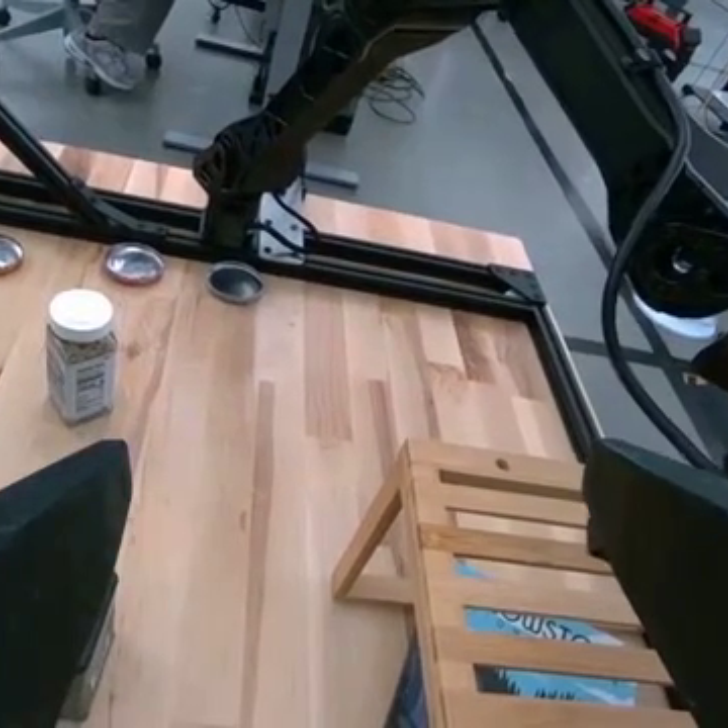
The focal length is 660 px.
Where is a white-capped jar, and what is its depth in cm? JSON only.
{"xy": [81, 354], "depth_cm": 47.9}
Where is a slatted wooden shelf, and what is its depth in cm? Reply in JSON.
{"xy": [500, 557], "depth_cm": 32.8}
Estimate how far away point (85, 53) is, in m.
2.371
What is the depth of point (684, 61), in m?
3.751
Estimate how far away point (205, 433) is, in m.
0.557
